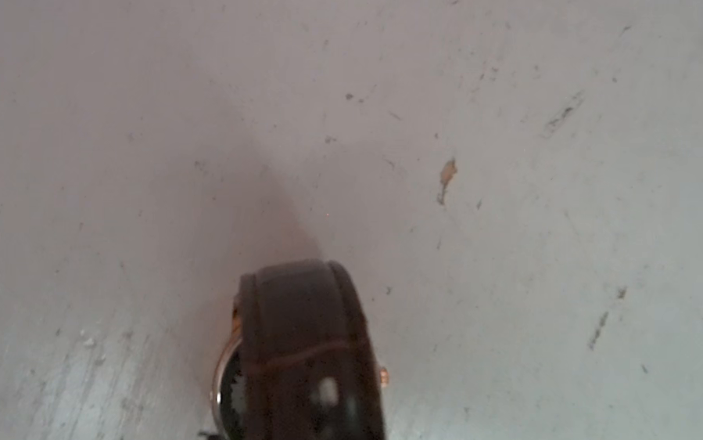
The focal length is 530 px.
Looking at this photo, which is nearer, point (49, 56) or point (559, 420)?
point (49, 56)

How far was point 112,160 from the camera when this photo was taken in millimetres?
118

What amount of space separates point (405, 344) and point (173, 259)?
0.06m

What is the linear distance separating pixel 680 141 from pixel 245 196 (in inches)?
4.45

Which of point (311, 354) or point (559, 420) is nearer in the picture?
point (311, 354)

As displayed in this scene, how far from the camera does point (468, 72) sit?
132 millimetres

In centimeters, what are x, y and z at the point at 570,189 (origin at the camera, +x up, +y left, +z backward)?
(0.8, -5.5, -13.9)

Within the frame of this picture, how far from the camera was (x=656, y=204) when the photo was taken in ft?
0.47

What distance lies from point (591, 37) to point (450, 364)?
85 mm

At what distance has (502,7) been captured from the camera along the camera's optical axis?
0.435 ft

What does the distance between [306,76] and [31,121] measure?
0.212 feet

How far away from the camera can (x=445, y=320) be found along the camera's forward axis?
13.6cm

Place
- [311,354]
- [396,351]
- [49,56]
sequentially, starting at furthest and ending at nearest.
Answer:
[396,351] > [49,56] > [311,354]

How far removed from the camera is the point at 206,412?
0.417ft

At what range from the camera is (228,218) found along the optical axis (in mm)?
124

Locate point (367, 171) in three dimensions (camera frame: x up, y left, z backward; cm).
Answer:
(1.2, -0.3, -12.9)

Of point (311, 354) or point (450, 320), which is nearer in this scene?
point (311, 354)

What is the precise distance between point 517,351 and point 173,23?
0.11 m

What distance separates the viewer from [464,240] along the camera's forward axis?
0.443ft

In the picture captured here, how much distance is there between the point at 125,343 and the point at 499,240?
9.5 cm

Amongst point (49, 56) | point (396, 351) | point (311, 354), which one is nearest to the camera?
point (311, 354)

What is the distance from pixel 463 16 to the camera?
13.1cm

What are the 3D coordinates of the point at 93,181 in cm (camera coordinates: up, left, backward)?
(0.9, 6.1, -11.7)
